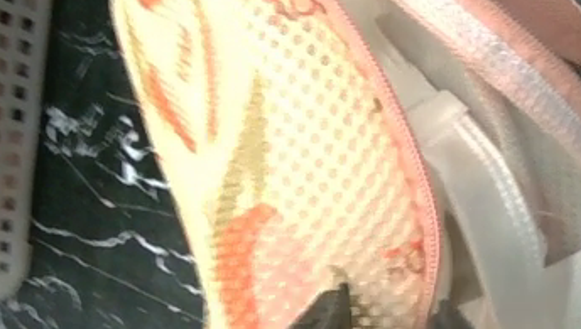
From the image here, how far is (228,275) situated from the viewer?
0.153 m

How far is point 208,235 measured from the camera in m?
0.157

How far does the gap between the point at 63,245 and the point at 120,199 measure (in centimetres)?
4.5

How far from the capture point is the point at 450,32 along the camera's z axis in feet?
0.482

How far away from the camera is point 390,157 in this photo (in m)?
0.137

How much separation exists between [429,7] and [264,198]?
5.1cm

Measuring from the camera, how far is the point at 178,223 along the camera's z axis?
0.327 metres

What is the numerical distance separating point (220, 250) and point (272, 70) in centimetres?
3.9

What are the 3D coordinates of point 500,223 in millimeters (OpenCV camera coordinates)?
(46, 13, 154)

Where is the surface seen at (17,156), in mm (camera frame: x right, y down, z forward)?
(-126, -3, 365)

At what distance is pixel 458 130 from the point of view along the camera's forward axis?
6.24 inches

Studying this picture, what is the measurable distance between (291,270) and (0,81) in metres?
0.247

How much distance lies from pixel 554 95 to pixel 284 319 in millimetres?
72

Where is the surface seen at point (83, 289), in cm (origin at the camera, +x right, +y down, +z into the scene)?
(-9.7, 6.0, 36.1)

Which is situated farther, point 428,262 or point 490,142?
point 490,142

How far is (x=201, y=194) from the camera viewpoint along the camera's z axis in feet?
0.522

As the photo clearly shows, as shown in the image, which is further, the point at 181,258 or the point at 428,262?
the point at 181,258

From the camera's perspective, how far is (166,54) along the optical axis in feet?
0.556

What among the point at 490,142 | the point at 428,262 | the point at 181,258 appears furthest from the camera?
the point at 181,258

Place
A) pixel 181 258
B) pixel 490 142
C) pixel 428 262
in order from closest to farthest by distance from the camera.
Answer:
pixel 428 262 → pixel 490 142 → pixel 181 258

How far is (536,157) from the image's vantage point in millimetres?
156

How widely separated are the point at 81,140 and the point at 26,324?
99mm

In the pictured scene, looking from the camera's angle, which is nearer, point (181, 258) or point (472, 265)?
point (472, 265)
